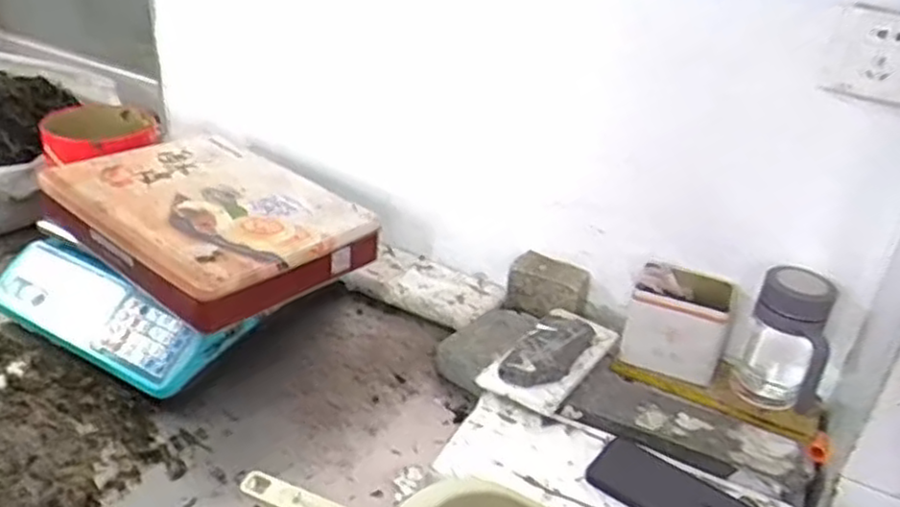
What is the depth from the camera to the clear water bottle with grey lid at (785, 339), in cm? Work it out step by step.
Edge pixels: (805, 268), (768, 409)
True size across the line of sight ≈ 17.6 cm
Size in pixels = √((805 - 768)² + (409 - 268)²) = 146 px
Focal length ≈ 710 px
Distance from the camera = focal length × true size / size in pixels = 710 × 17.6 / 146 = 85.6 cm
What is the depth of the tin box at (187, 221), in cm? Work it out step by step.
Edge pixels: (39, 174), (376, 257)
True size across the line of sight ≈ 46.4 cm
Size in pixels = √((376 - 39)² + (257 - 174)²) = 347 px
Distance from the camera = focal length × true size / size in pixels = 710 × 46.4 / 347 = 94.9 cm
